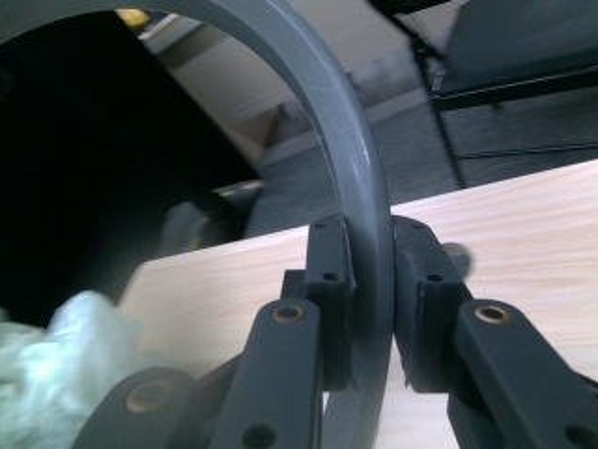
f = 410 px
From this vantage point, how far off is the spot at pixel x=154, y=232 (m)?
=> 1.811 m
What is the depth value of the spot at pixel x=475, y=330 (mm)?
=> 64 mm
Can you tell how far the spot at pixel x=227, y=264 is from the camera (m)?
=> 0.577 m
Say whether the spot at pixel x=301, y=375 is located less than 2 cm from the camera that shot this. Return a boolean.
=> false
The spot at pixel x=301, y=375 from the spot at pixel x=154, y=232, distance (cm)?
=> 186.2 cm
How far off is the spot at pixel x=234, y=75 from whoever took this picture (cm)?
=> 169.0 cm
